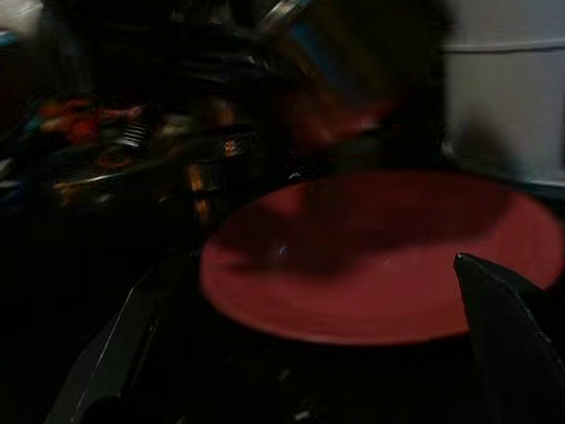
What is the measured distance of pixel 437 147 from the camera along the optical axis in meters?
0.451

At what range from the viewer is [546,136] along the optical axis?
11.77 inches

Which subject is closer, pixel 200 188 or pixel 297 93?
pixel 297 93

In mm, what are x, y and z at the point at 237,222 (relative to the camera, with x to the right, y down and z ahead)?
(-31, 7, 305)

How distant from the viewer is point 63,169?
585 mm

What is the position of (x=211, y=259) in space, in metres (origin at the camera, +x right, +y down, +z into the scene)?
(-0.043, 0.028, 0.260)

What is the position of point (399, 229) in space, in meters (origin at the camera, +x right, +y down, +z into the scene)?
(0.078, 0.011, 0.285)

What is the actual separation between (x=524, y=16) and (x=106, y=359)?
12.86 inches

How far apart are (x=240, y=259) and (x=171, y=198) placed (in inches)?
7.72

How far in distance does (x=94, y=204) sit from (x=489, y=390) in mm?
447

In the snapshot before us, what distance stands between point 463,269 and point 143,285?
74 millimetres

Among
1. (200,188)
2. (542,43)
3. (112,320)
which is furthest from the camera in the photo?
(200,188)

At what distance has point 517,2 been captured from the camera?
0.284 m

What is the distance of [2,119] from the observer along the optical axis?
0.746 ft

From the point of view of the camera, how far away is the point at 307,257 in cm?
27.4

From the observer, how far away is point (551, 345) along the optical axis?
0.232 ft

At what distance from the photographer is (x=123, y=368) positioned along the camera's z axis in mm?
69

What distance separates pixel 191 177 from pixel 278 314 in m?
0.282

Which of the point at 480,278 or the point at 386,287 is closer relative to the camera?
the point at 480,278

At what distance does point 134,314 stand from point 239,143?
15.70 inches

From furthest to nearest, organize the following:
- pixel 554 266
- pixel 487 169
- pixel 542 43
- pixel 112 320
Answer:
pixel 487 169 > pixel 542 43 > pixel 554 266 > pixel 112 320

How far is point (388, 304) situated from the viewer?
8.42 inches

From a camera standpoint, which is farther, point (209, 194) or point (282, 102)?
point (209, 194)
